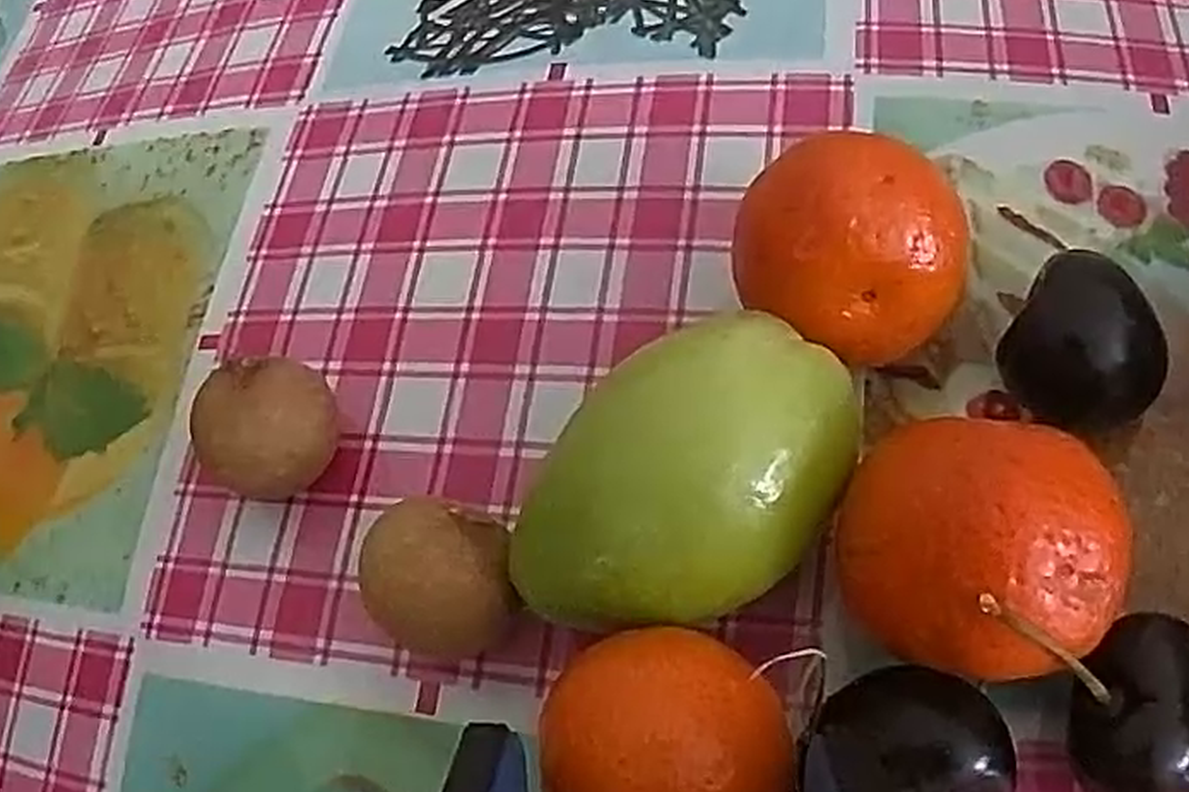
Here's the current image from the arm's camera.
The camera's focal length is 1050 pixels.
the larger green mango est. width: 3.8 cm
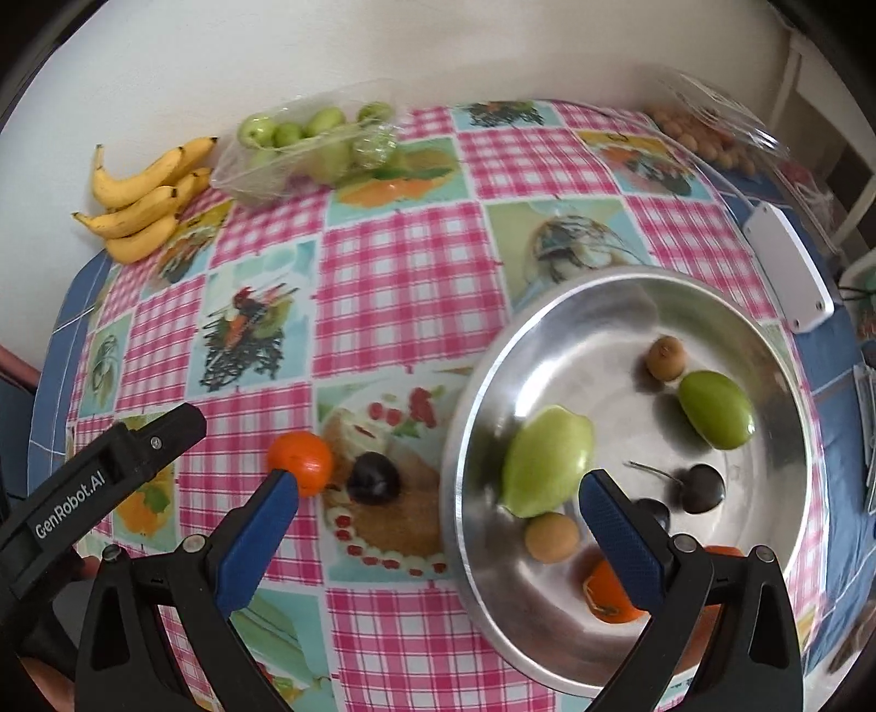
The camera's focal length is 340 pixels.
the dark round plum-like fruit est. width: 2.7 cm
